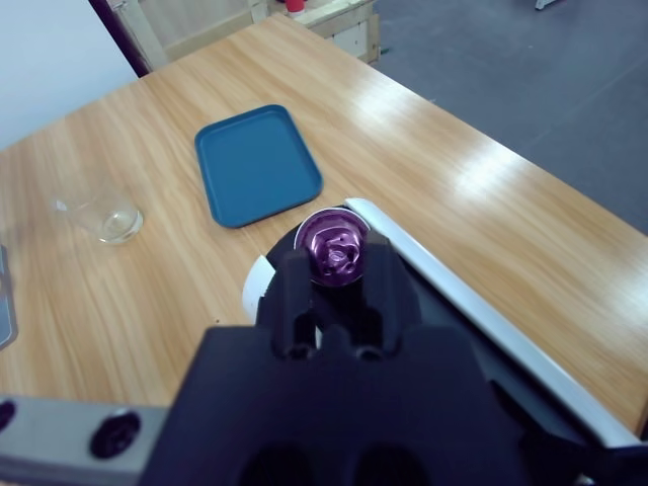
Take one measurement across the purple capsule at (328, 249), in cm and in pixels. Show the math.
True size ≈ 3.2 cm
Edge pixels: (324, 285), (335, 207)
Size in pixels = √((335 - 324)² + (285 - 207)²) = 79 px
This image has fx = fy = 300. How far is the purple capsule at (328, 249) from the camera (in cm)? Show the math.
Distance from the camera = focal length × true size / size in pixels = 300 × 3.2 / 79 = 12.2 cm
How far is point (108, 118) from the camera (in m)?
0.604
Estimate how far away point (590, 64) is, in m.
1.750
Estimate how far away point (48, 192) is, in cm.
51.7
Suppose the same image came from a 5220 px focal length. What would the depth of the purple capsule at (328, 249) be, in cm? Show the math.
Distance from the camera = focal length × true size / size in pixels = 5220 × 3.2 / 79 = 211.4 cm
